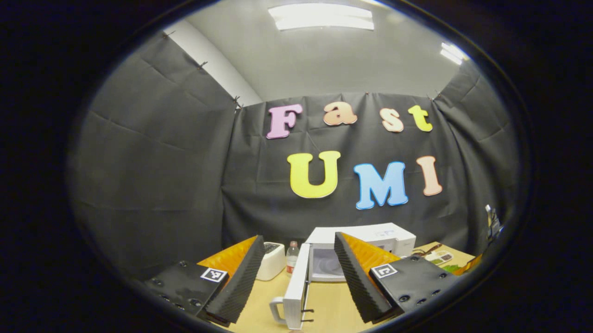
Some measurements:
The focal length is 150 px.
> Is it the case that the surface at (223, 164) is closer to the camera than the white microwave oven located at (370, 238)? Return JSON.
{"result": false}
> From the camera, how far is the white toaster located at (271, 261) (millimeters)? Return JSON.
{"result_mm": 531}
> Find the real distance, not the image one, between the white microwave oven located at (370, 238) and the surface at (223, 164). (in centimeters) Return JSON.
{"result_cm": 106}
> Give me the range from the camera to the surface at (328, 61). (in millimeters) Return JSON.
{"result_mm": 1765}
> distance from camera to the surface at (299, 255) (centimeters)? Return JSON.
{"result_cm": 39}
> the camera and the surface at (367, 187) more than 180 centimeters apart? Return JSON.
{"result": false}
